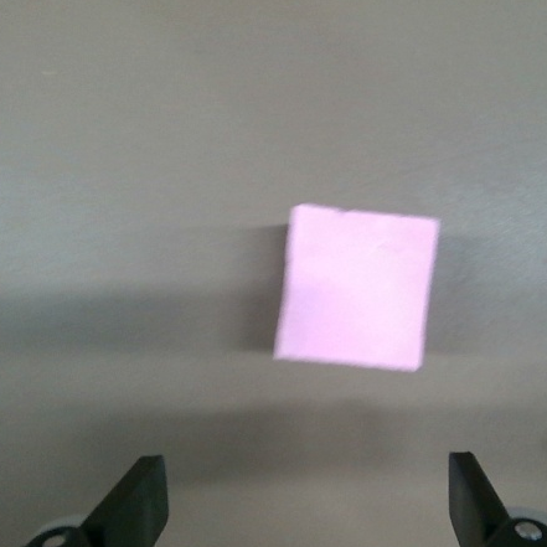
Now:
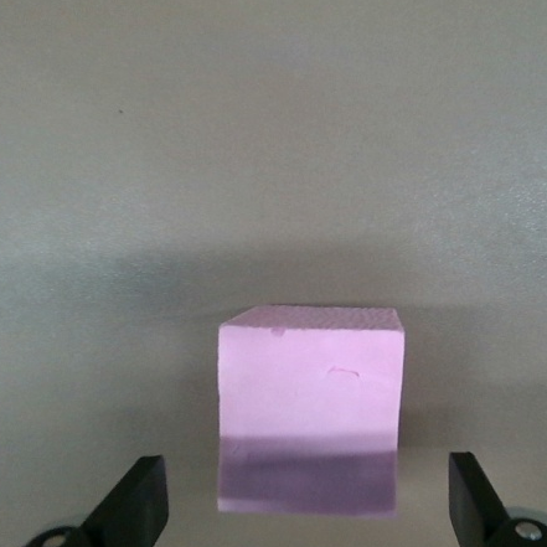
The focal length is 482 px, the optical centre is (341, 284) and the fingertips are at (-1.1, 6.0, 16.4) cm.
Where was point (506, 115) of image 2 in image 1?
[507, 94]
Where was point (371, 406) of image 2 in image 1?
[408, 275]
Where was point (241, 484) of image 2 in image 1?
[299, 331]
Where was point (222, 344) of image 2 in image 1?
[297, 218]
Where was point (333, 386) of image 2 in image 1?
[380, 259]
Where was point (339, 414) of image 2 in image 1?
[382, 280]
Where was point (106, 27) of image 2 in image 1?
out of view
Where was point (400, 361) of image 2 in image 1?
[432, 243]
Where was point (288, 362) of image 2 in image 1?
[346, 237]
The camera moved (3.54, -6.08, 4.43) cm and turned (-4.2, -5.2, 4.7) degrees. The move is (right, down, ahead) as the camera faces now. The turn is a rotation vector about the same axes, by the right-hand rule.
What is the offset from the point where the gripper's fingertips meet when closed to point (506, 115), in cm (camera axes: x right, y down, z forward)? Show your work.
In image 1: (507, 94)
Lens distortion: small
With the camera's turn undone = (507, 94) rotated by (4.2, 5.2, -4.7) degrees = (545, 28)
Disparity in y = 28 − 115 = -87 px
Pixels from centre = 28 − 284 = -256 px
Depth = (focal length × move down − pixels from centre × move ahead) / disparity = (482 × (-6.08) − (-256) × 4.43) / (-87) = (-2930.56 − (-1134.08)) / (-87) = -1796.48 / (-87) = 20.6 cm
Right of the camera = (x − centre x) × depth / focal length = (506 − 341) × 20.6 / 482 = 7.1 cm
Down from the camera = (y − centre y) × depth / focal length = (115 − 284) × 20.6 / 482 = -7.2 cm
From the fingertips = (right, down, depth) − fingertips = (7.1, -7.2, 20.6) − (-1.1, 6.0, 16.4) = (8.2, -13.2, 4.2) cm
Between the fingers? no
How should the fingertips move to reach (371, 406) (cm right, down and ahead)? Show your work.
In image 1: (408, 275)
Lens distortion: small
With the camera's turn undone = (408, 275) rotated by (4.2, 5.2, -4.7) degrees = (451, 232)
Disparity in y = 232 − 406 = -174 px
Pixels from centre = 232 − 284 = -52 px
Depth = (focal length × move down − pixels from centre × move ahead) / disparity = (482 × (-6.08) − (-52) × 4.43) / (-174) = (-2930.56 − (-230.36)) / (-174) = -2700.2 / (-174) = 15.5 cm
Right of the camera = (x − centre x) × depth / focal length = (371 − 341) × 15.5 / 482 = 1.0 cm
Down from the camera = (y − centre y) × depth / focal length = (406 − 284) × 15.5 / 482 = 3.9 cm
From the fingertips = (right, down, depth) − fingertips = (1.0, 3.9, 15.5) − (-1.1, 6.0, 16.4) = (2.1, -2.1, -0.9) cm
Between the fingers? no
